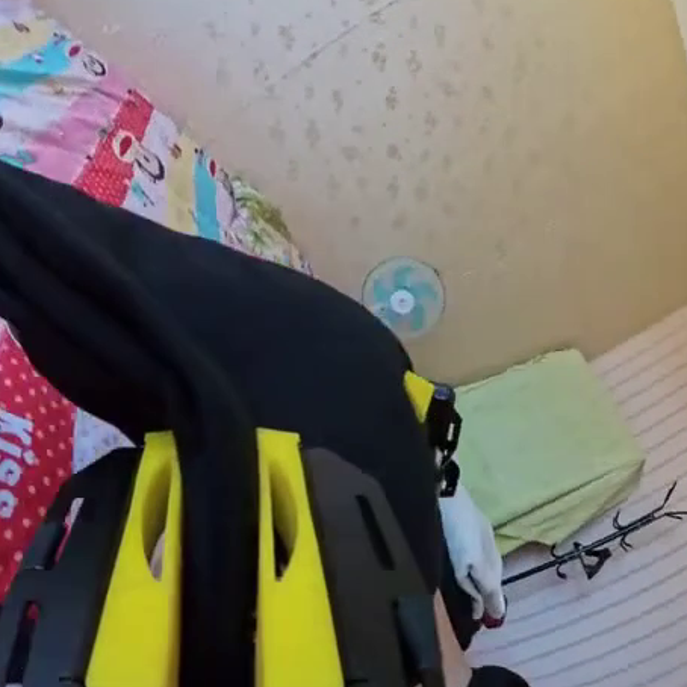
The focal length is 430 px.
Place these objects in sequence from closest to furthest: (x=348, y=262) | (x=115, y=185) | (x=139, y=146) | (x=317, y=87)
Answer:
(x=115, y=185) → (x=139, y=146) → (x=317, y=87) → (x=348, y=262)

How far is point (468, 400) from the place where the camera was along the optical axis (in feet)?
9.948

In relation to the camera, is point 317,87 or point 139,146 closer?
point 139,146

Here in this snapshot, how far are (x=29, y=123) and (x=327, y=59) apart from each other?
1.329 metres

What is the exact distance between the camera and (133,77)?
146.7 cm

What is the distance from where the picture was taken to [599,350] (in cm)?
318.5

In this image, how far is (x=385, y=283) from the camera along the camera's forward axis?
2165 mm

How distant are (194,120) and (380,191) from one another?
3.018 ft

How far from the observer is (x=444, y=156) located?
80.51 inches

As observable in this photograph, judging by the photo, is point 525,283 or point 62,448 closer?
point 62,448

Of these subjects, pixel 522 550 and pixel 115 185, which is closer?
pixel 115 185

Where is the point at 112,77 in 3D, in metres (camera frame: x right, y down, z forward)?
(-0.768, -1.056, 1.316)

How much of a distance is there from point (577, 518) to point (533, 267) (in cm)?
157.3

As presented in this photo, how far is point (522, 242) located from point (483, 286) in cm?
35.6

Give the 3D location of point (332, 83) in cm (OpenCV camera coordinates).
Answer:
(1.5, -112.1, 172.4)

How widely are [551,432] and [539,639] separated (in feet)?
4.491

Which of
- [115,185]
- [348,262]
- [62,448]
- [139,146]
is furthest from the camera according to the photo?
[348,262]

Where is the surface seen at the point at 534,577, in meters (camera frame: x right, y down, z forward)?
(1.422, 1.492, 2.585)

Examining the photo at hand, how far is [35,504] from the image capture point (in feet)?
1.074

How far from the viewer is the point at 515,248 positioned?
247.5 cm

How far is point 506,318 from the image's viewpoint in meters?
2.817

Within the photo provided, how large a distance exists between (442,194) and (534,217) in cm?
60.5

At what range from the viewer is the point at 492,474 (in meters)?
2.661
